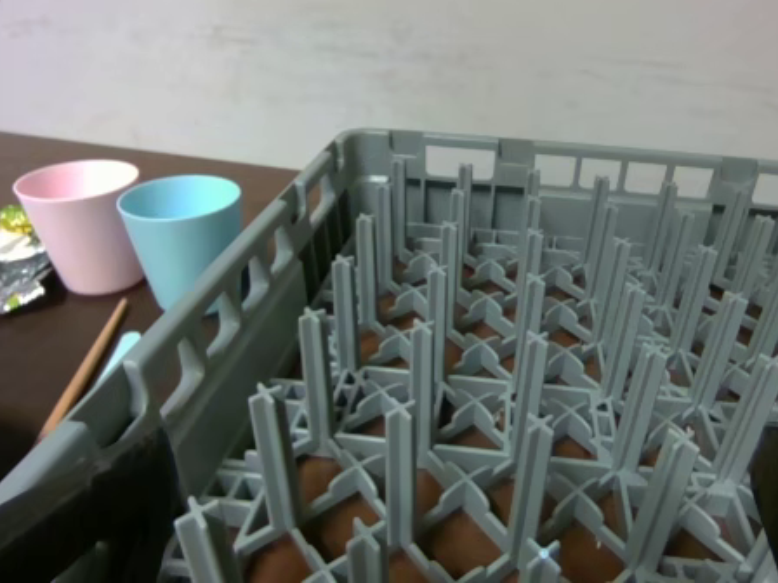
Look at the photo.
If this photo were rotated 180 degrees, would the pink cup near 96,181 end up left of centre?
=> no
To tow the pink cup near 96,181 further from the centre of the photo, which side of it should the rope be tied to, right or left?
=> left
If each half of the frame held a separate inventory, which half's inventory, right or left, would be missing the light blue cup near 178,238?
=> right
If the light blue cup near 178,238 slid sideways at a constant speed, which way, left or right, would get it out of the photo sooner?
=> left
